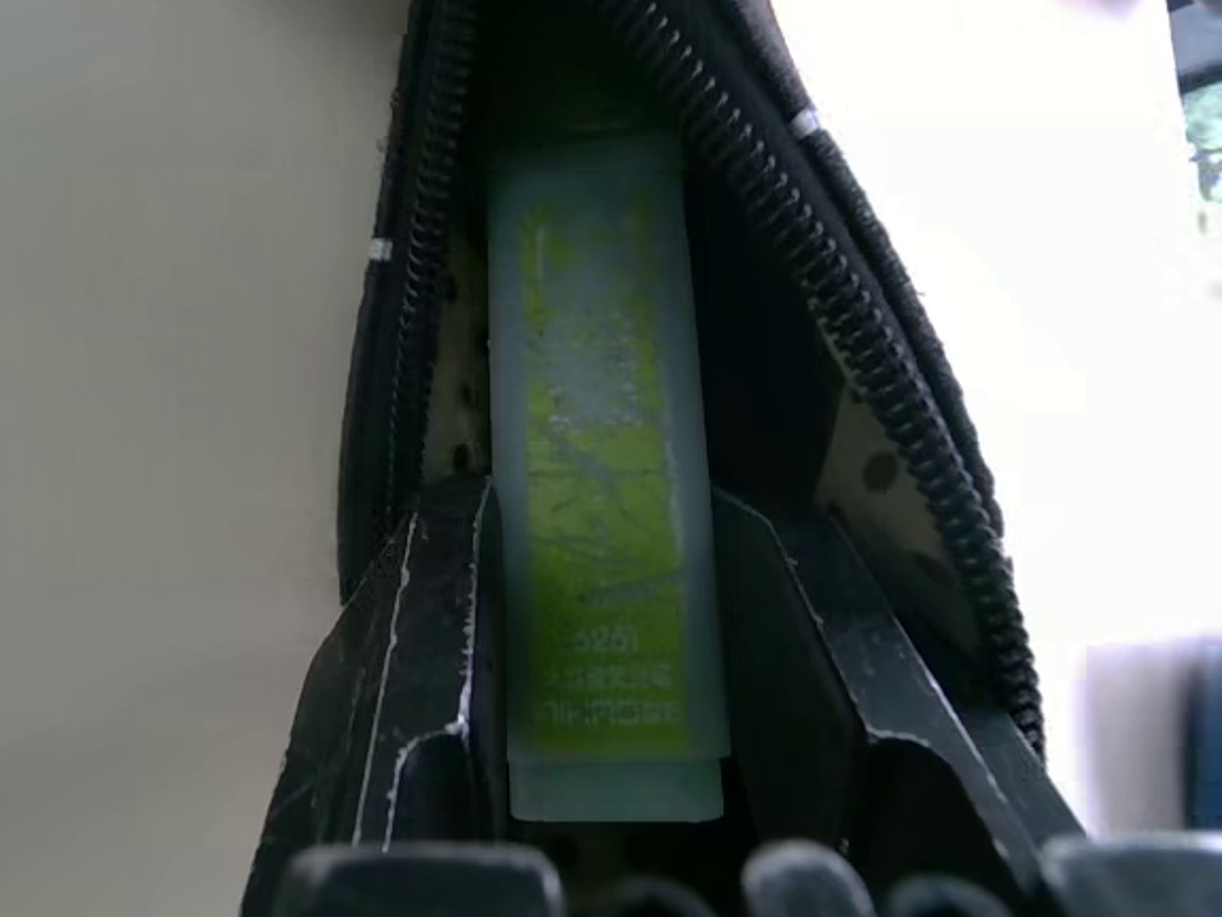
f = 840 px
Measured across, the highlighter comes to 0.8 in.
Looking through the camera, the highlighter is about 3.5 in away.
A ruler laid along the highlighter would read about 2.8 in.
